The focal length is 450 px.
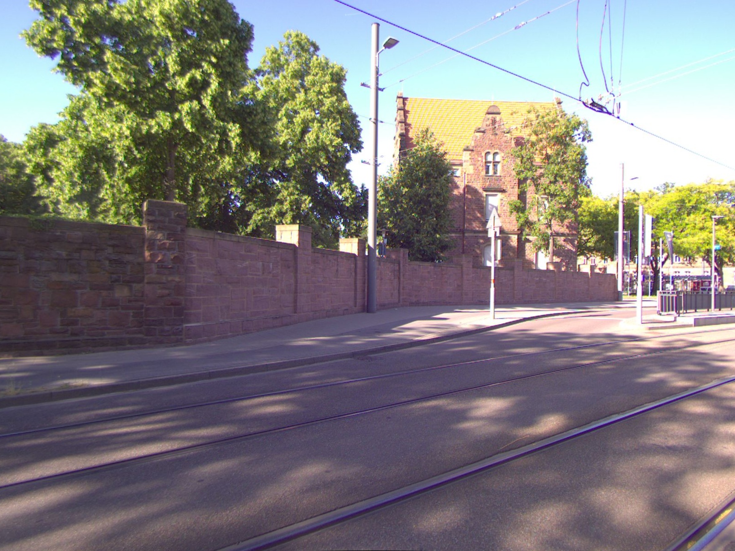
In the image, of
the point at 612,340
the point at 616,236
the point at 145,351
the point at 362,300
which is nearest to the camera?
the point at 145,351

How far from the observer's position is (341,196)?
114 feet

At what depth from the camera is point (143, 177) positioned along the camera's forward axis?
1738cm

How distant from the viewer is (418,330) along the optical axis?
1189cm

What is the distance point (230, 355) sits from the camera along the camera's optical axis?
26.3 feet

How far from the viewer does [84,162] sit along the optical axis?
1499cm

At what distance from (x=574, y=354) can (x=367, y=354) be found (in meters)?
4.39

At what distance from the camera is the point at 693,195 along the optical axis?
48.2 m

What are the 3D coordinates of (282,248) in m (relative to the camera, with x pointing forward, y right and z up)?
(12.44, -2.32, 0.70)

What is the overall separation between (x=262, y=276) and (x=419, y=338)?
168 inches

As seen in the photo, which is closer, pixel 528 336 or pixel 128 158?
pixel 528 336

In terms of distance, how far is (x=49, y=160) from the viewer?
16232 millimetres

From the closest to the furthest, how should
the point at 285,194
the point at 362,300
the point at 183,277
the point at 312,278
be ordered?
the point at 183,277, the point at 312,278, the point at 362,300, the point at 285,194

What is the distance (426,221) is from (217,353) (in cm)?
1878

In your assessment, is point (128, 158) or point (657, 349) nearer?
point (657, 349)

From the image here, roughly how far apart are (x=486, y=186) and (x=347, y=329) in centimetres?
3515

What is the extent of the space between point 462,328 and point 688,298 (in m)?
15.2

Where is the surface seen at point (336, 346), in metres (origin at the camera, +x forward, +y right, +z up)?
(9.14, -0.63, -1.39)

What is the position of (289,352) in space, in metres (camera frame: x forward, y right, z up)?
(8.36, -1.43, -1.37)

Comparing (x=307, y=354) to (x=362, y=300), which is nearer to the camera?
(x=307, y=354)

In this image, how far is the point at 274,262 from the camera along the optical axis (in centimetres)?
1205

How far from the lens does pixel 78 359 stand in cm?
746

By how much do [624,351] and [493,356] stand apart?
10.5 ft
